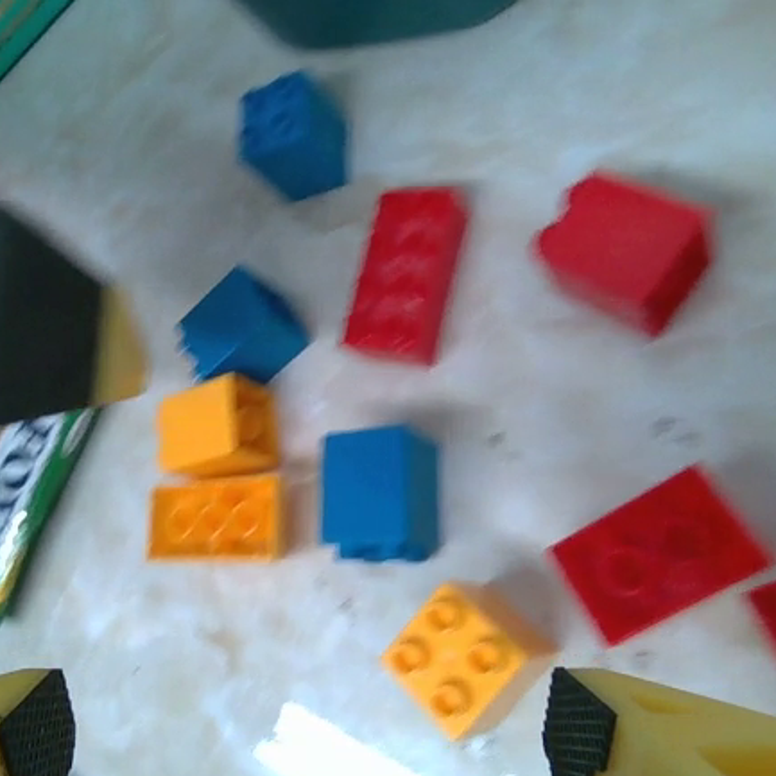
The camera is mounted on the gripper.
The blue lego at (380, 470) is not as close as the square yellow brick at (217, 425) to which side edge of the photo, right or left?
left

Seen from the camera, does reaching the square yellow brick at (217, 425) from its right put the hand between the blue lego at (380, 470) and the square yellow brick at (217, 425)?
yes

